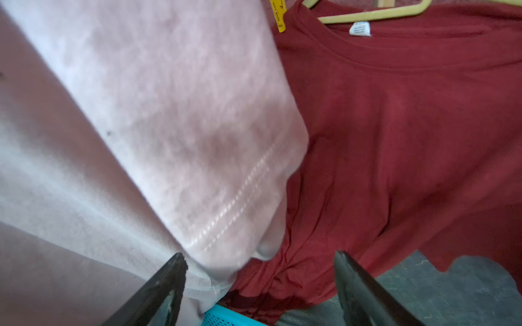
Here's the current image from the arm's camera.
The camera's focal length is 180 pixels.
Vertical misalignment, gripper frame, to the yellow clothespin near (281, 26): how much and which way in meters? No need to be exact.
up 0.14 metres

how much do we shift the wrist sideways to center the fingers on the yellow clothespin near (281, 26)
[meters] No need to be exact.
right 0.04 metres

Question for the scene: gripper goes 0.7 metres ahead in its facing direction — is the yellow clothespin near (281, 26) still beyond it?
no

